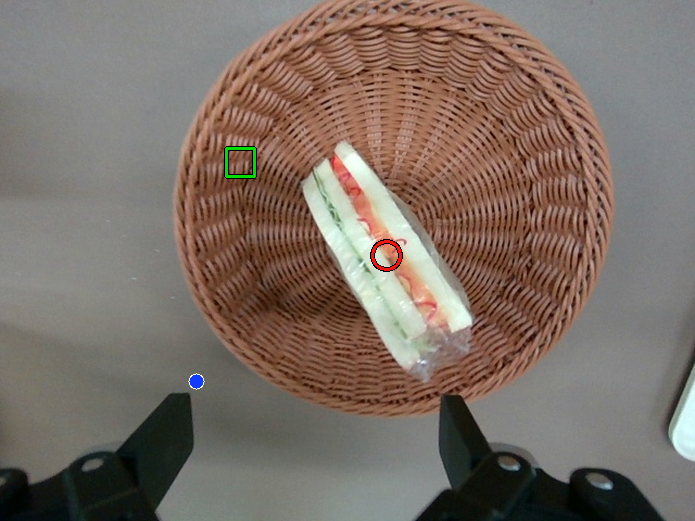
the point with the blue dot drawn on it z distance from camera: 399 millimetres
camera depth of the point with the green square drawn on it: 305 millimetres
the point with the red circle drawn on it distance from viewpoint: 248 millimetres
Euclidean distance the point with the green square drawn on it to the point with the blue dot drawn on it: 218 millimetres
